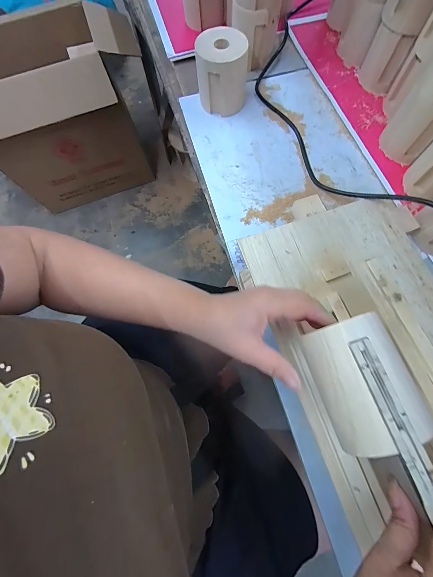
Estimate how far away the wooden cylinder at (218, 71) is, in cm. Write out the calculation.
Endpoints: (221, 26), (221, 117)
True size ≈ 14.8 cm
Apparent size = 117 - 26 = 91 px
Focal length ≈ 280 px
Distance = focal length · true size / apparent size = 280 · 14.8 / 91 = 45.5 cm
